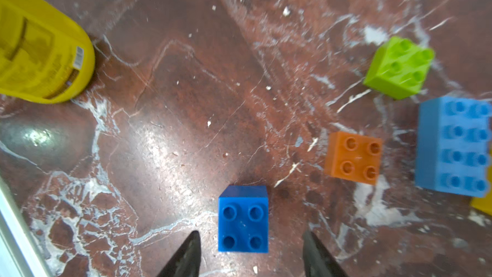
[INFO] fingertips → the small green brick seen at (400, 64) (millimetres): 149
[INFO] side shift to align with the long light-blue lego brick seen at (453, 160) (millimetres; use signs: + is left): -139
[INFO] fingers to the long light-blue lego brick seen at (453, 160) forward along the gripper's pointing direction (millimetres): 45
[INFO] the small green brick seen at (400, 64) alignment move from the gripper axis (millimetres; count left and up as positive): [-106, 69]
